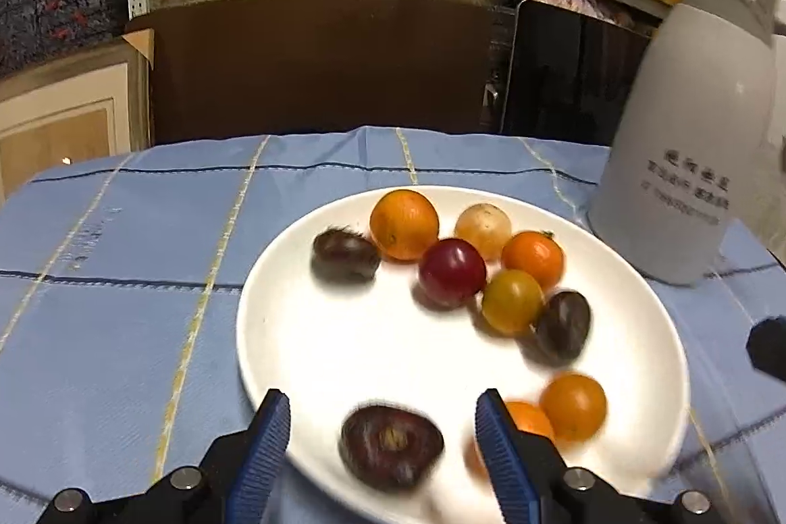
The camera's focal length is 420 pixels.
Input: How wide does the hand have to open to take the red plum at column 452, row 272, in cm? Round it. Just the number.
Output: 4
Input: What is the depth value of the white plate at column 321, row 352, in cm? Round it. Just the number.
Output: 22
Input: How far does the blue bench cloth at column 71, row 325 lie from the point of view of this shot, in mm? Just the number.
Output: 223
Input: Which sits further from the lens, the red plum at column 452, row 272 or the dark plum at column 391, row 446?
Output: red plum
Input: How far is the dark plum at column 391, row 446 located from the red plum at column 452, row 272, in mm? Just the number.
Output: 113
